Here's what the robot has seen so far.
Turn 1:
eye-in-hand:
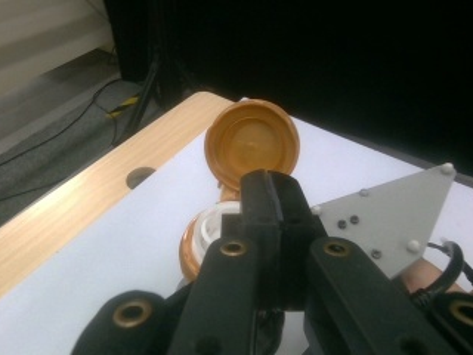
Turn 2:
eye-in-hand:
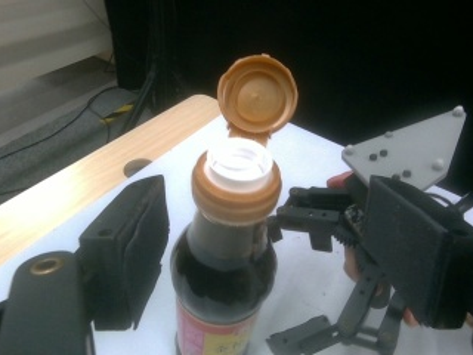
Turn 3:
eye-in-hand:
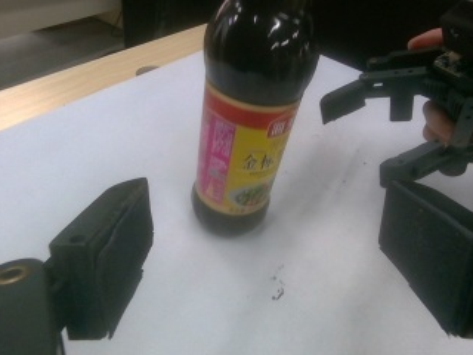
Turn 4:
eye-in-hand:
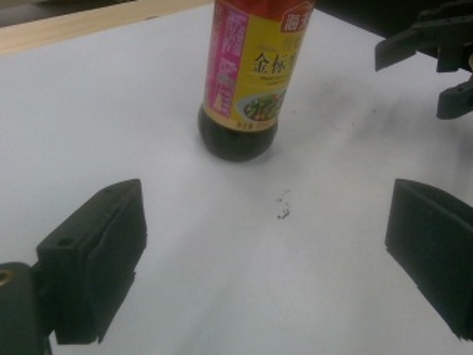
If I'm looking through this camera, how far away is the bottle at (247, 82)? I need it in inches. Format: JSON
{"value_in": 8.2}
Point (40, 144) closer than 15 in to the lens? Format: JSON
{"value": true}
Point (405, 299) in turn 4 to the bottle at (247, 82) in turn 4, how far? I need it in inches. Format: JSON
{"value_in": 6.9}
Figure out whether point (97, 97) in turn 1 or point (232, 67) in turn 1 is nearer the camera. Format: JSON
{"value": "point (232, 67) in turn 1"}
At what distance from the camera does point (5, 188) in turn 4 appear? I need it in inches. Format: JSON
{"value_in": 8.2}
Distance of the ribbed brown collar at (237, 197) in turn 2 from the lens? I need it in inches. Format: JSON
{"value_in": 5.2}
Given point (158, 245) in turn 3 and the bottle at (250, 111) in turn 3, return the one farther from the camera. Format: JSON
{"value": "point (158, 245) in turn 3"}
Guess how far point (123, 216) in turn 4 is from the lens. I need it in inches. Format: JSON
{"value_in": 3.2}
